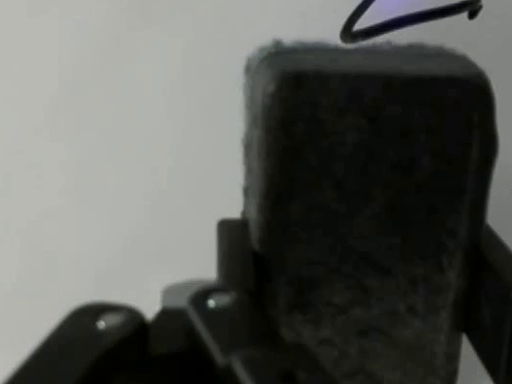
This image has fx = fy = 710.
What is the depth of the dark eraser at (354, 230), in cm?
14.8
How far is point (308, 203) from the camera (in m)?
0.145
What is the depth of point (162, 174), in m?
0.235
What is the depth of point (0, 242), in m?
0.237
